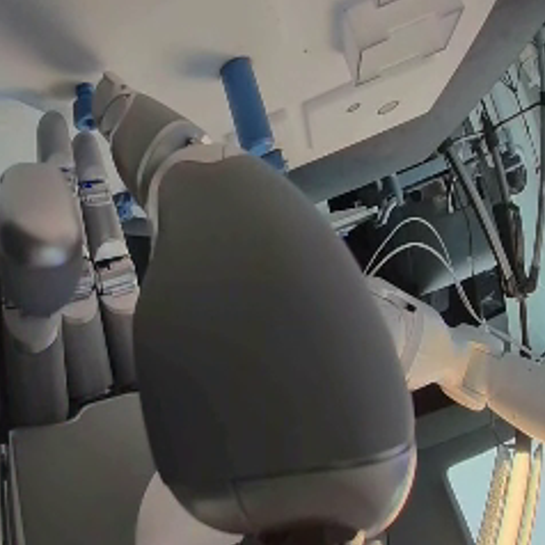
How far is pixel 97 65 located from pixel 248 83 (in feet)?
0.23

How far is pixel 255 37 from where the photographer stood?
5.45 inches

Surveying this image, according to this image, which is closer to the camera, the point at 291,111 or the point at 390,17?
the point at 390,17

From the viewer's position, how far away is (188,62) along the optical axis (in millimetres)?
134

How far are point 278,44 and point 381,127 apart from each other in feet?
0.78

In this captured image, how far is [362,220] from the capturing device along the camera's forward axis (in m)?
1.70

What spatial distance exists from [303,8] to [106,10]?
0.310 ft

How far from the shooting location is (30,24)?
0.07m

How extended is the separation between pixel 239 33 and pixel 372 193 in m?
1.67

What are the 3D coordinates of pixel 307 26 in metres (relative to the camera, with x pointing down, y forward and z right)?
(-0.101, 0.145, 0.025)

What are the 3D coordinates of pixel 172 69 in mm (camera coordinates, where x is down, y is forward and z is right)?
(-81, 133, -46)

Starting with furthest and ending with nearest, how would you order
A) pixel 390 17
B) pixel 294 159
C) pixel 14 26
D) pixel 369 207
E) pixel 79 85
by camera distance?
pixel 369 207
pixel 294 159
pixel 390 17
pixel 79 85
pixel 14 26

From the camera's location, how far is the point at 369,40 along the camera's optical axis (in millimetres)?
149

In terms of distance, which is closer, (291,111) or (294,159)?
(291,111)

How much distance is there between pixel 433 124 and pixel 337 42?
1.225ft

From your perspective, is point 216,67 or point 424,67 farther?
point 424,67

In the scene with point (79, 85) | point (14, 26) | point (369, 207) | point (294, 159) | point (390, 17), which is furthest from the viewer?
point (369, 207)

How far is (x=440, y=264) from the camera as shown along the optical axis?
5.075ft

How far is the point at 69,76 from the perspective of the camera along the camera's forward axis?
10.3cm

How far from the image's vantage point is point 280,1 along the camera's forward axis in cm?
12.1

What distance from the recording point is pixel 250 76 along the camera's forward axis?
0.14 m

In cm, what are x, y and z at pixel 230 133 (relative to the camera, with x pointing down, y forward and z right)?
(-8.6, 22.8, -3.0)

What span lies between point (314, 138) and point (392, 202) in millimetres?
1264
